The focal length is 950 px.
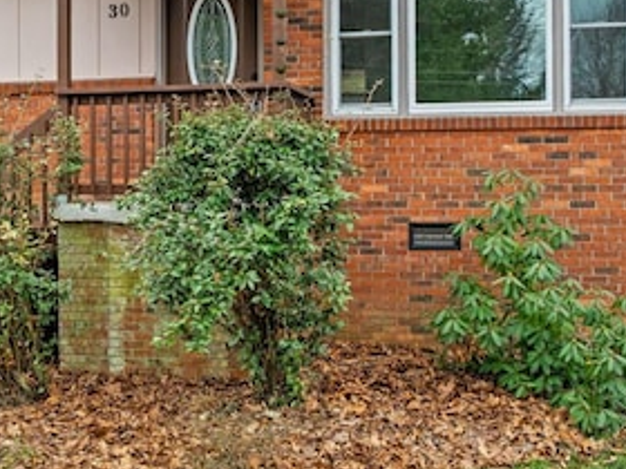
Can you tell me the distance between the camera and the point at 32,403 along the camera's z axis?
19.6 ft

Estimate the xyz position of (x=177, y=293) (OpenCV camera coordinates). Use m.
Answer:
(-0.76, 0.33, 5.29)

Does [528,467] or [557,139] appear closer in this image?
[528,467]

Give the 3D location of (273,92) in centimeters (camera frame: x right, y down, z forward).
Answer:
(-29, -103, 689)

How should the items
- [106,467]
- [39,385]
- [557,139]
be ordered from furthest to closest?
[557,139] > [39,385] > [106,467]

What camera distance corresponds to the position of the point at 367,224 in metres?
7.54

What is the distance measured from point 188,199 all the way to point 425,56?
2886 mm

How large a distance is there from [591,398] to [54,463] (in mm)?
3131

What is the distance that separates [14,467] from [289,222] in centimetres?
196

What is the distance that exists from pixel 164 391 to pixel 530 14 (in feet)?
13.0

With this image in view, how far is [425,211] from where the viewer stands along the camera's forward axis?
7.49 metres

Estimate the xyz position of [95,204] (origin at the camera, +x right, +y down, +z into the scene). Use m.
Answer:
(-1.50, -0.20, 6.42)

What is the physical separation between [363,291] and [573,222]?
1.64m

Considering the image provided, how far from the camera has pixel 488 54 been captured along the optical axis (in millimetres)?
7476

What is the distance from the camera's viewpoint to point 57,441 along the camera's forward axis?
17.4 ft

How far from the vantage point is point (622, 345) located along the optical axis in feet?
20.2

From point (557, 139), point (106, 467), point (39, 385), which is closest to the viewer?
point (106, 467)

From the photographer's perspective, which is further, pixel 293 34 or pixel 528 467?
pixel 293 34

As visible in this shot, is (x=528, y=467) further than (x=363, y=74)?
No

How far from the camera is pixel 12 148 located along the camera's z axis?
6.17 metres

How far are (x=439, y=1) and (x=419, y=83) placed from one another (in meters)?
0.66

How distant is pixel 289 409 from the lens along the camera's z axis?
5.70 metres

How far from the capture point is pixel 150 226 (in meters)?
5.41
